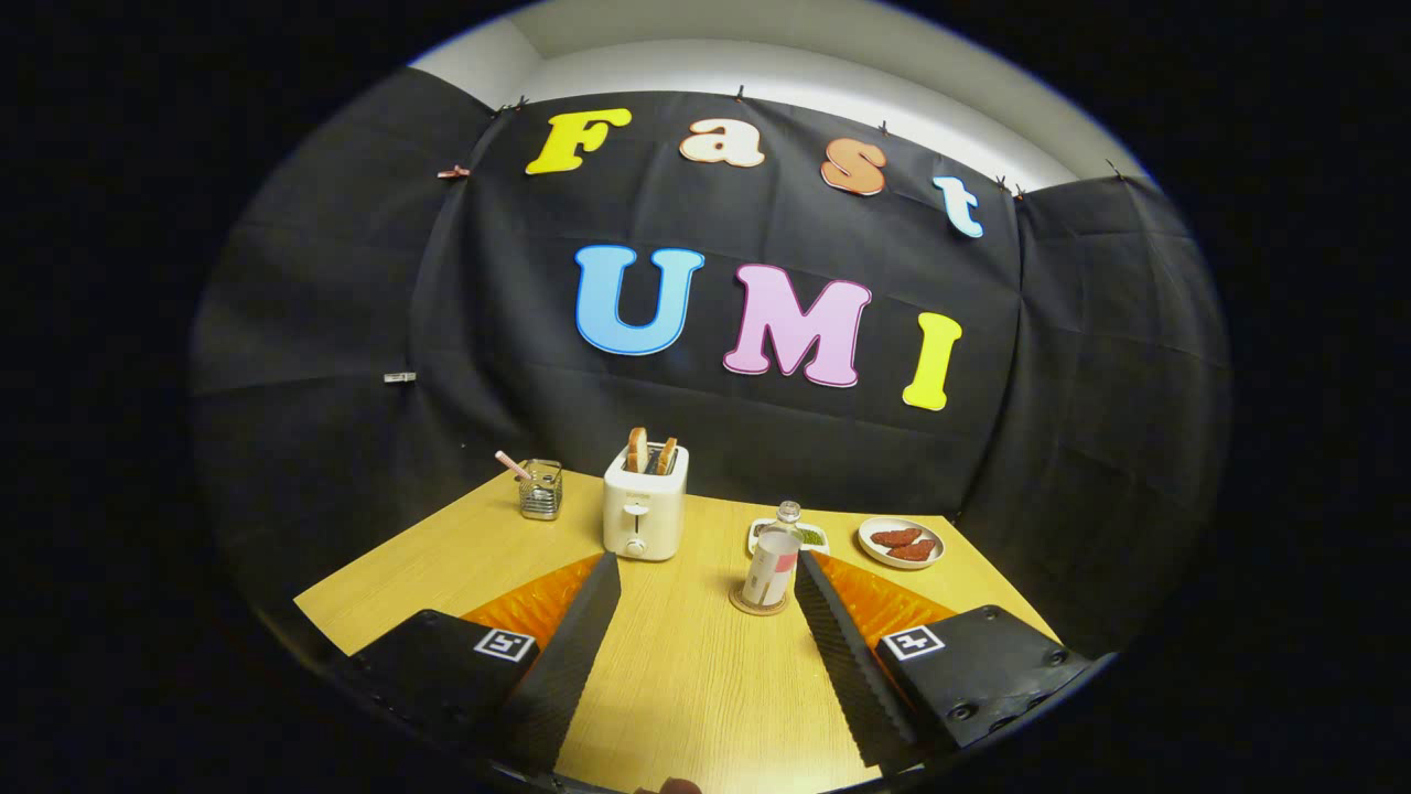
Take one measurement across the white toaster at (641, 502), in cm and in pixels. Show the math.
Physical size ≈ 12.4 cm
Edges: (603, 502), (684, 502)
Size in pixels = 684 - 603 = 81 px
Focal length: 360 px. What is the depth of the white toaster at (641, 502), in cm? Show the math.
Depth = focal length × physical size / size in pixels = 360 × 12.4 / 81 = 55.1 cm
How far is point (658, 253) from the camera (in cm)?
80.7
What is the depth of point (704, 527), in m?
0.68
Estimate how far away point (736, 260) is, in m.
0.82
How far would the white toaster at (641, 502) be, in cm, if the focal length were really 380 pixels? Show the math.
Depth = focal length × physical size / size in pixels = 380 × 12.4 / 81 = 58.2 cm
